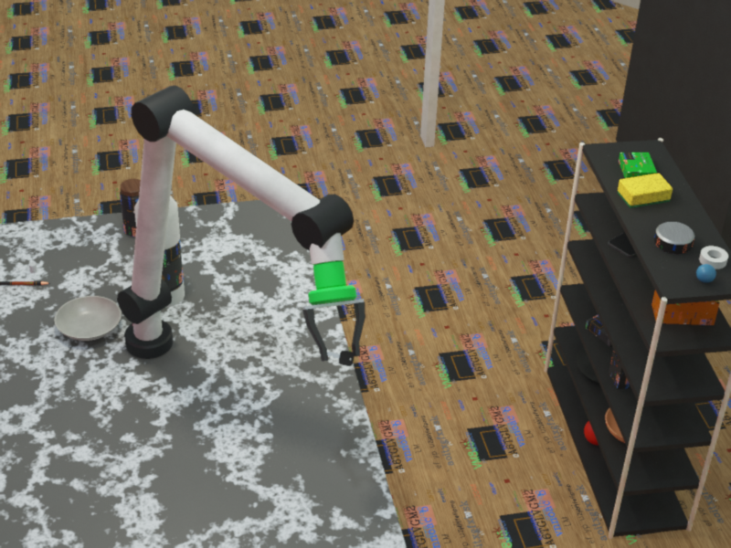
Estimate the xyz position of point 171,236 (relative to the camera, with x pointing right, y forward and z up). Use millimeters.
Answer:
(-403, 2574, 79)

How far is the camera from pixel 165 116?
6.955ft

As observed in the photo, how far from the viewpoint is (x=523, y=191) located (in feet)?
14.19

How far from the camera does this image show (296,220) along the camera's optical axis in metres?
2.13

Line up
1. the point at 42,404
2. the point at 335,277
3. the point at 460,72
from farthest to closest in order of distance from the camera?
the point at 460,72, the point at 42,404, the point at 335,277

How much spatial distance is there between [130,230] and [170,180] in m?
0.63

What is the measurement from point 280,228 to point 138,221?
627 mm

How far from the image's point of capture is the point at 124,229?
287.0cm

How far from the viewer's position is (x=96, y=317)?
2.64 m

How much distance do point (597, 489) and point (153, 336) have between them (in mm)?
1314

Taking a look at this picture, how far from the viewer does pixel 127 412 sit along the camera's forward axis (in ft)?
7.95

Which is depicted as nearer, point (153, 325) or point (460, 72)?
point (153, 325)

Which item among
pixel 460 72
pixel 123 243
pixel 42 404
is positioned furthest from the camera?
pixel 460 72

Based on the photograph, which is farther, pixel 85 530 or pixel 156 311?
pixel 156 311

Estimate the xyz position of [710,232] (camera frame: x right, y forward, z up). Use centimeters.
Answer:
(78.8, 283.7, 9.5)

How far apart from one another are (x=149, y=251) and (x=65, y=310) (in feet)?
1.19

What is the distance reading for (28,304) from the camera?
8.768ft

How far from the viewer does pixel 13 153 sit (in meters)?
4.42

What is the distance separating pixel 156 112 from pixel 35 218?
7.030 feet

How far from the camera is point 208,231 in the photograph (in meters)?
2.90

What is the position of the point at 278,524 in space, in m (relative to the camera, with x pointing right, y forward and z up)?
(-0.155, 2.212, -0.447)

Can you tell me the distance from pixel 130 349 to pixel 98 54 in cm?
275.3

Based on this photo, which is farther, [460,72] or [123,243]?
[460,72]
